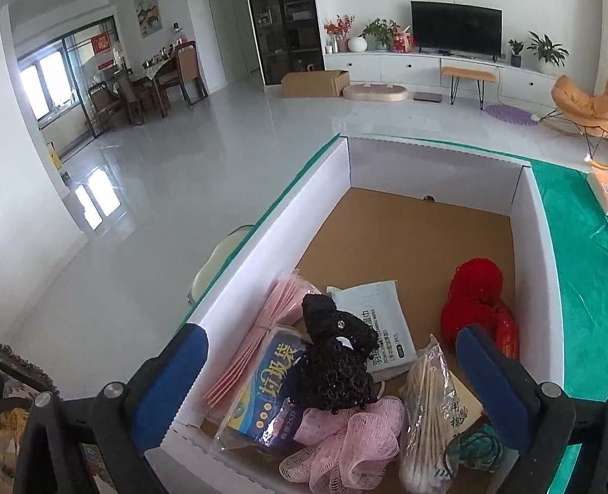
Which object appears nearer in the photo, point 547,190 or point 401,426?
point 401,426

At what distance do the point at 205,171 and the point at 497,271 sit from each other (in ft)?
7.060

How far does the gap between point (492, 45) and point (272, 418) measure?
124.56 inches

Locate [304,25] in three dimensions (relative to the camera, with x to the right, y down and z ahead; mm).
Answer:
(-50, -2356, 2527)

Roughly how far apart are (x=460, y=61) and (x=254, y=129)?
6.634 ft

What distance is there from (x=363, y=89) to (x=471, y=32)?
1.267 meters

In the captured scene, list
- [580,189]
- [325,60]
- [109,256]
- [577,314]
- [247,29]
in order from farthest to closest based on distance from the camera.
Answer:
1. [247,29]
2. [325,60]
3. [109,256]
4. [580,189]
5. [577,314]

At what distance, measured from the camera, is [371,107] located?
2362mm

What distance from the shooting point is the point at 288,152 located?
6.743 ft

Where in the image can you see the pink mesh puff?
(350, 444)

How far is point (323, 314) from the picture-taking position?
28.3 cm

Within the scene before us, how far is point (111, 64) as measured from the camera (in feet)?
12.086

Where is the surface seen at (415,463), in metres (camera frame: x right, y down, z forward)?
(0.081, 0.168, 0.171)

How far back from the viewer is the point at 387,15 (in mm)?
2197

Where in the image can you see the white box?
(538,247)

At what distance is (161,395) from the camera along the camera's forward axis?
69 millimetres

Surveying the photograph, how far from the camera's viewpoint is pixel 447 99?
230.3 centimetres

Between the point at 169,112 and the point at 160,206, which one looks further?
the point at 169,112

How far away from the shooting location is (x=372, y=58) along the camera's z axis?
2.462 meters
